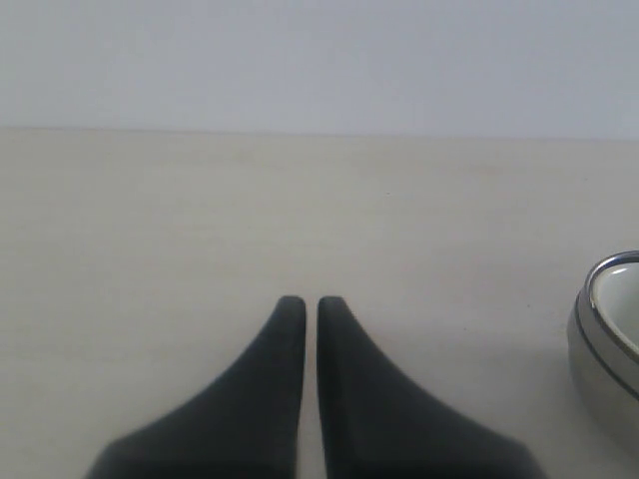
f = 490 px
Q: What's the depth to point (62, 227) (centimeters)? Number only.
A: 47.8
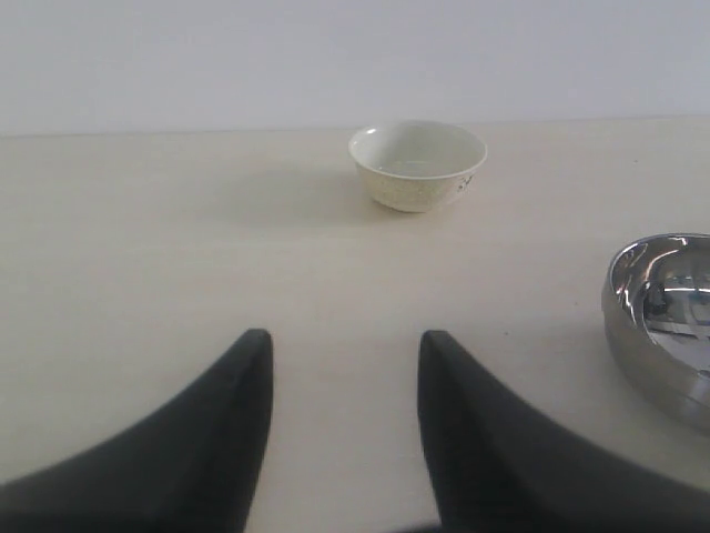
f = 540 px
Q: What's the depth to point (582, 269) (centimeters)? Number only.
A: 43.5
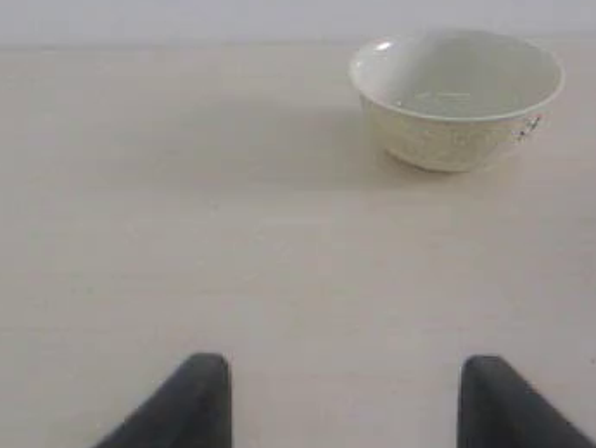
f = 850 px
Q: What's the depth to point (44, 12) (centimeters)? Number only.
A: 66.6
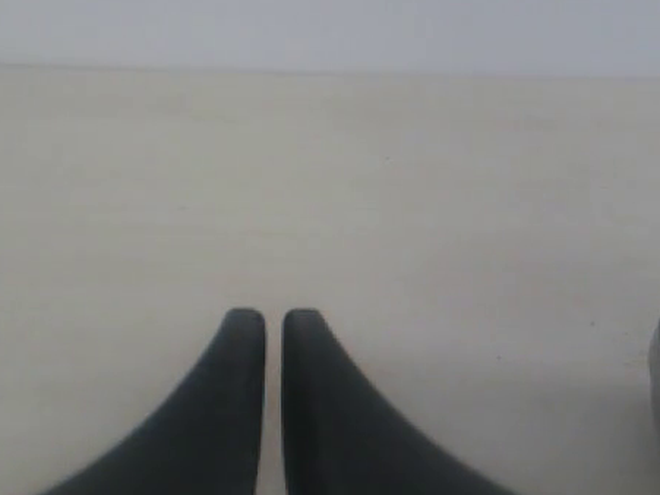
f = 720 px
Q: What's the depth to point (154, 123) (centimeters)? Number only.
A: 57.7
